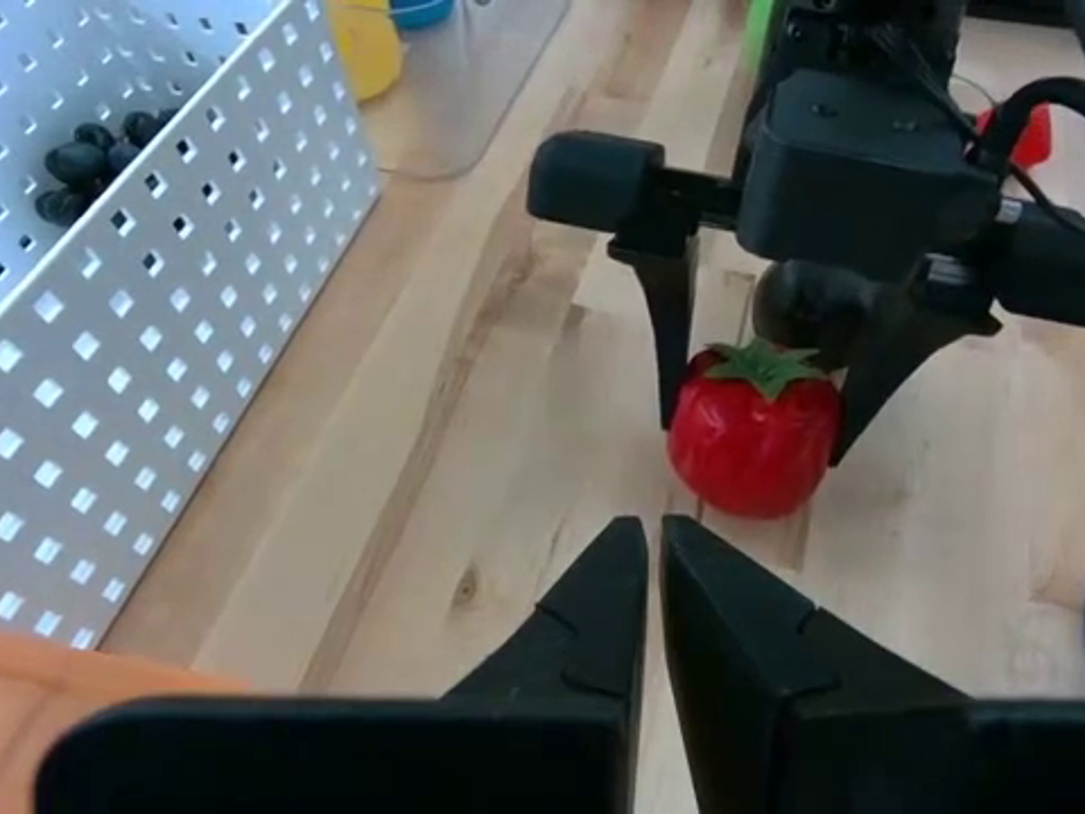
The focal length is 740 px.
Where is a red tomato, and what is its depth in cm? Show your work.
Location: (751, 442)
Endpoints: (674, 423), (829, 454)
Size in pixels = √((829 - 674)² + (454 - 423)²) = 158 px
Real size ≈ 5.7 cm
Distance from the camera = focal length · real size / size in pixels = 740 · 5.7 / 158 = 26.7 cm
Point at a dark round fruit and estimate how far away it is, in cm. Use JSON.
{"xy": [73, 161], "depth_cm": 33.9}
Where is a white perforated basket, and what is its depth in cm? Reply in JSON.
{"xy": [68, 351], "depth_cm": 24.0}
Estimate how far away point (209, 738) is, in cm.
3.4
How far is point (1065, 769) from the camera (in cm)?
3.5
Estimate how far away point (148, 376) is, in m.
0.275
